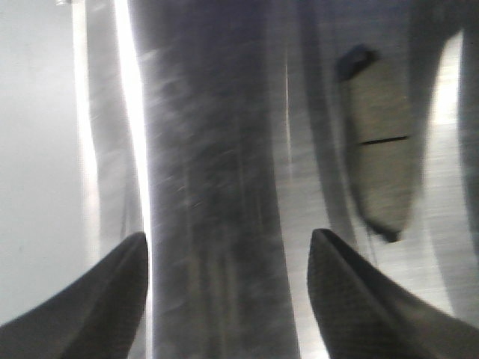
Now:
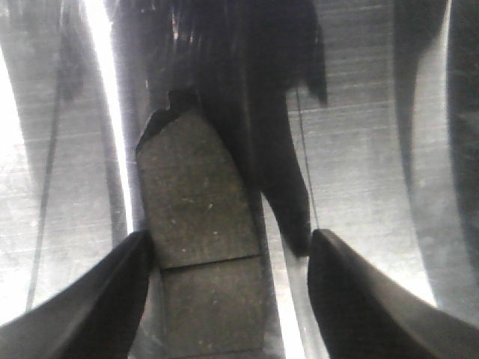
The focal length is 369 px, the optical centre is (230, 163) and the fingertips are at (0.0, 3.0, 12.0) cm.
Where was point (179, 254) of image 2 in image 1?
[369, 134]
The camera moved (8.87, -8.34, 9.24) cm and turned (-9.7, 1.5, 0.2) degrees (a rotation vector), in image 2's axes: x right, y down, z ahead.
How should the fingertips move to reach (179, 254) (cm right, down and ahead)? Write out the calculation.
In image 1: (369, 134)
Lens distortion: small
Without the rotation = (369, 134) rotated by (9.7, -1.5, -0.2) degrees = (362, 70)
Disparity in y = 70 − 254 = -184 px
Pixels from centre = 70 − 163 = -93 px
Depth = (focal length × move down − pixels from centre × move ahead) / disparity = (369 × (-8.34) − (-93) × 9.24) / (-184) = (-3077.46 − (-859.32)) / (-184) = -2218.14 / (-184) = 12.1 cm
Right of the camera = (x − centre x) × depth / focal length = (179 − 230) × 12.1 / 369 = -1.7 cm
Down from the camera = (y − centre y) × depth / focal length = (254 − 163) × 12.1 / 369 = 3.0 cm
Offset = (right, down, depth) − fingertips = (-1.7, 3.0, 12.1) − (0.0, 3.0, 12.0) = (-1.7, 0.0, 0.1) cm
Is that point where the fingertips would close? yes
